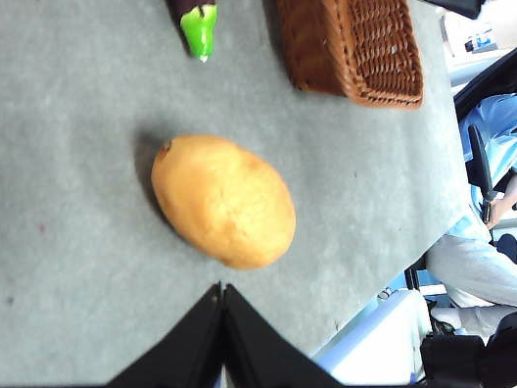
Before approaching the eggplant at (193,7), the arm must first move 0.017 m left and 0.092 m up.
The gap from the gripper tips to the potato at (224,202) is around 0.093 m.
